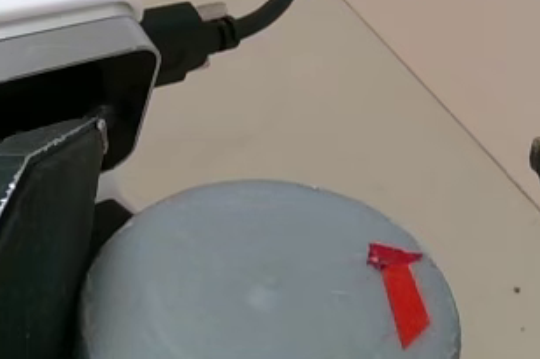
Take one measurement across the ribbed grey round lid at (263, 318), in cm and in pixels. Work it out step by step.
Actual size ≈ 4.4 cm
Edge pixels: (86, 282), (456, 358)
Apparent size = √((456 − 86)² + (358 − 282)²) = 378 px
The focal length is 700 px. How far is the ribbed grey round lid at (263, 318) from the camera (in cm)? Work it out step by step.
Depth = focal length × actual size / apparent size = 700 × 4.4 / 378 = 8.1 cm
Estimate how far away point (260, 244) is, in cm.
8.9
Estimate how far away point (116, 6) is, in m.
0.138
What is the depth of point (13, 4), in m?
0.125
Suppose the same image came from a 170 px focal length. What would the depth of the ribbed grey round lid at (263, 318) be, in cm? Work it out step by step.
Depth = focal length × actual size / apparent size = 170 × 4.4 / 378 = 2.0 cm
